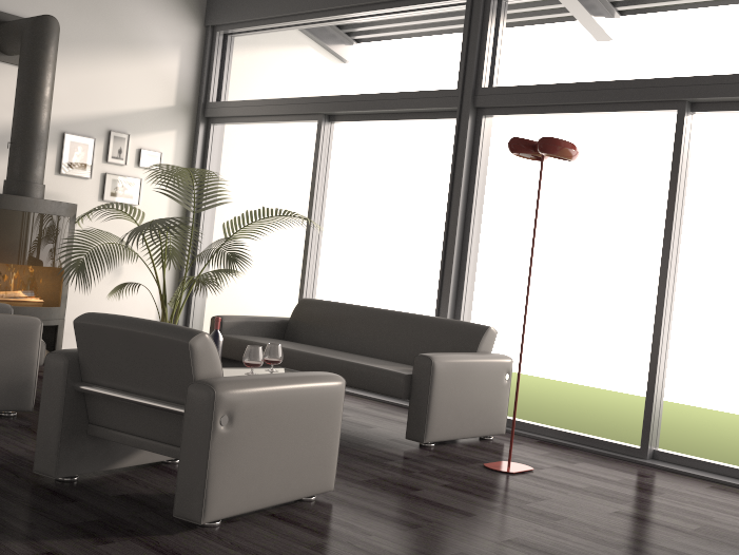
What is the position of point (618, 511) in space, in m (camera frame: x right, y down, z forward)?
(1.17, 1.09, 4.33)

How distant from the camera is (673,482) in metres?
5.11

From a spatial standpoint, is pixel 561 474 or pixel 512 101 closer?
pixel 561 474

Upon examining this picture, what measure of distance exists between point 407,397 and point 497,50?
2.75 meters

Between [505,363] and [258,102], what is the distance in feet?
12.1

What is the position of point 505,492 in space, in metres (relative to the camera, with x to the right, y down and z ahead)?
(0.66, 1.04, 4.49)

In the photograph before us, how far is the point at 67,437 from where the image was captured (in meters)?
3.85

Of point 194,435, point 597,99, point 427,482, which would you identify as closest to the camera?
point 194,435

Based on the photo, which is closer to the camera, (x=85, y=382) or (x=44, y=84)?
(x=85, y=382)

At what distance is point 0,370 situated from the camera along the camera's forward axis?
5043mm

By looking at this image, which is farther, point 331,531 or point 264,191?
point 264,191

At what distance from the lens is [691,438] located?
22.2 ft

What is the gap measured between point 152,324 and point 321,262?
6.63 metres

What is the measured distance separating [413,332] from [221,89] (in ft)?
12.4

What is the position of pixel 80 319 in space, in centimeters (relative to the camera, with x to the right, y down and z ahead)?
(-115, 17, 379)

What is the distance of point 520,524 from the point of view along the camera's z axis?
12.9 ft

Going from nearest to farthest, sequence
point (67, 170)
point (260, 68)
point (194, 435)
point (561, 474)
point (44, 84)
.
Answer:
point (194, 435) < point (561, 474) < point (44, 84) < point (67, 170) < point (260, 68)

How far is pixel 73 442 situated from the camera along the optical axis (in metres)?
3.87

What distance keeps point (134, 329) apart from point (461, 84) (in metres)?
3.80

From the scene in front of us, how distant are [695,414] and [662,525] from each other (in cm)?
440

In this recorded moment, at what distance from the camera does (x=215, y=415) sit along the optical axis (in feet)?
11.1

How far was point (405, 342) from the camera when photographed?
248 inches

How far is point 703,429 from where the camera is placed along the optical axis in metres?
7.29
